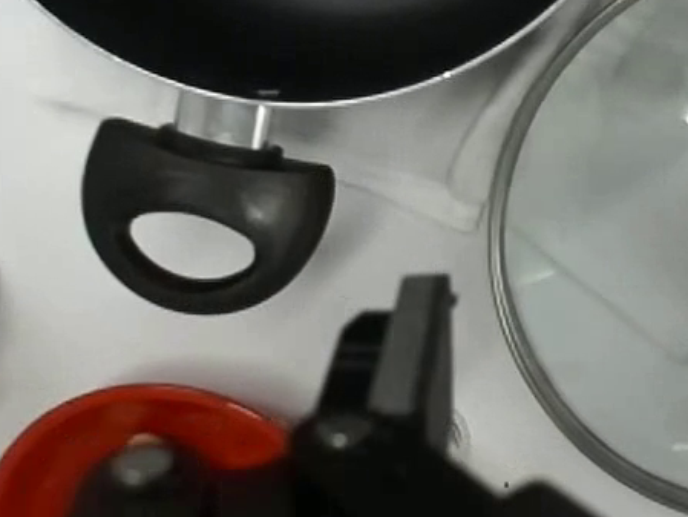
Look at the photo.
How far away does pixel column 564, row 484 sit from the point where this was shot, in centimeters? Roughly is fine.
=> Roughly 51 cm.
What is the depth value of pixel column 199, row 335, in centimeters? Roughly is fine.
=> Roughly 52 cm from the viewpoint.
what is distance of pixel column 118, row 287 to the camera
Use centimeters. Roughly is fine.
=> Close to 52 cm.
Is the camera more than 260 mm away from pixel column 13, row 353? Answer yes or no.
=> Yes
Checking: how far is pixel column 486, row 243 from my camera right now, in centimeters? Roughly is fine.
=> It's roughly 48 cm from the lens.
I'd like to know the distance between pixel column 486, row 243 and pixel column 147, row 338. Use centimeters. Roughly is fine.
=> approx 16 cm
